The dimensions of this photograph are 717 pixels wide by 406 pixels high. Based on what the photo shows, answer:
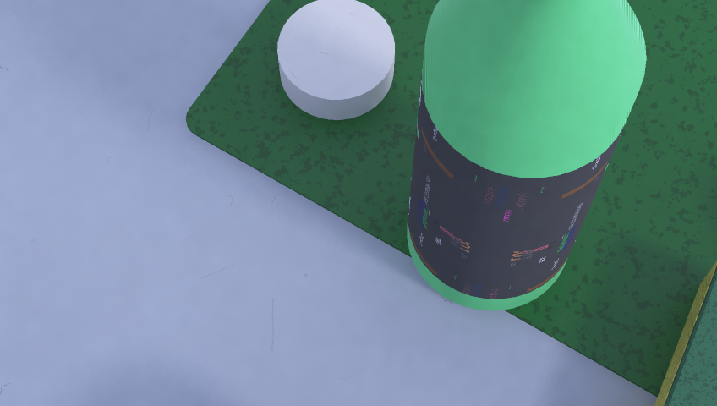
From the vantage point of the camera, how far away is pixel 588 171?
419 mm

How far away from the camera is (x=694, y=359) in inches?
19.07

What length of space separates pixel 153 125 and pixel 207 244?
6.2cm

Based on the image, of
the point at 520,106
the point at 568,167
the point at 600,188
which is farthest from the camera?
the point at 600,188

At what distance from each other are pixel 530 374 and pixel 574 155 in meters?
0.150

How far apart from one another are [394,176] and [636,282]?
0.111 meters

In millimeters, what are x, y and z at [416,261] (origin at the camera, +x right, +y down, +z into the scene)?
(24, 24, 535)

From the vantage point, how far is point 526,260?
480 mm

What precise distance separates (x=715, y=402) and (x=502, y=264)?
9.4 cm

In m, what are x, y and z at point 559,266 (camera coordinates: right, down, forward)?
(0.080, 0.025, 0.514)

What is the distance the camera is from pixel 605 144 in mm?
407

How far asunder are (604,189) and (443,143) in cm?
15.7

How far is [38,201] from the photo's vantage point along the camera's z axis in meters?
0.553

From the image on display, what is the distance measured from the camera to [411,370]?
52.4 centimetres

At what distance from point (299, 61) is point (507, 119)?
189 millimetres

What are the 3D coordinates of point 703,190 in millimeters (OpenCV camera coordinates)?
(148, -5, 554)

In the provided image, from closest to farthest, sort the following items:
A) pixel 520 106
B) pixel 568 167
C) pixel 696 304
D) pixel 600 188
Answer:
1. pixel 520 106
2. pixel 568 167
3. pixel 696 304
4. pixel 600 188

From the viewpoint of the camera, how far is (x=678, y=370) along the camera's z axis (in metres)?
0.485

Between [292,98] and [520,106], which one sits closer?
[520,106]

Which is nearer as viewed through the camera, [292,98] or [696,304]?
[696,304]

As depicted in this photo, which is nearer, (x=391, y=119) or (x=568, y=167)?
(x=568, y=167)

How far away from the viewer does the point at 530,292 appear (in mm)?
520

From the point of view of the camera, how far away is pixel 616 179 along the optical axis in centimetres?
55.6
